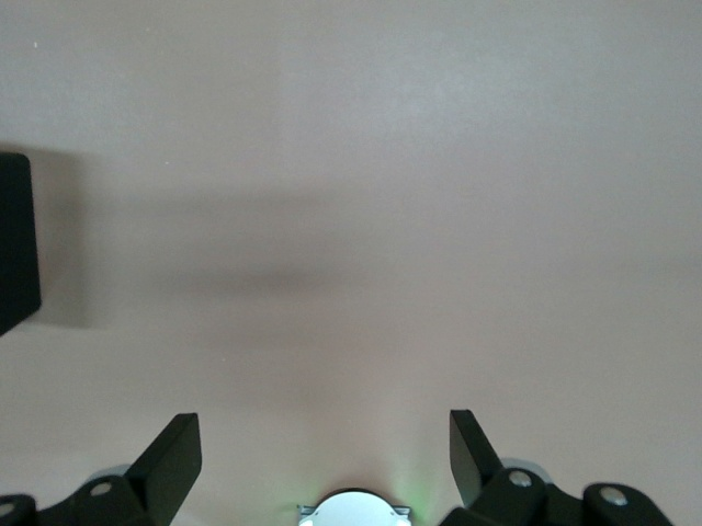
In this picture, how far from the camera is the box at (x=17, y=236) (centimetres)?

53.5 cm

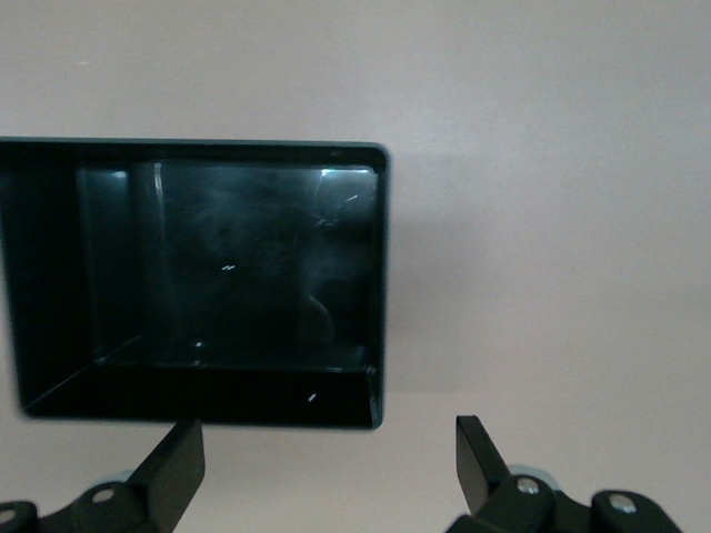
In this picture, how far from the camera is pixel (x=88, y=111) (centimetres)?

42.0 cm

